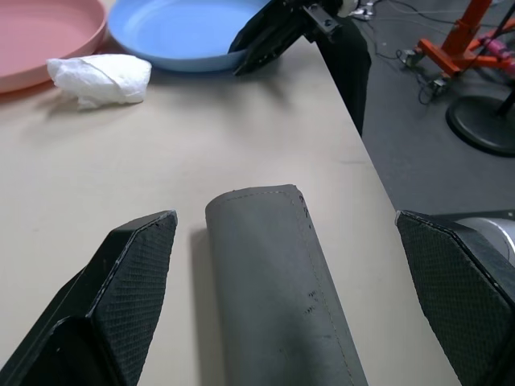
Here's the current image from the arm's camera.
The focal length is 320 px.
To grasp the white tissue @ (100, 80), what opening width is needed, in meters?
0.041
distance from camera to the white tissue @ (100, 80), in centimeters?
25.2
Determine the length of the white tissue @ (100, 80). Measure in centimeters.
7.3
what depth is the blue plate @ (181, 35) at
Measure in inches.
13.5
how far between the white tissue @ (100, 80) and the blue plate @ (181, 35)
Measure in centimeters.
13.1
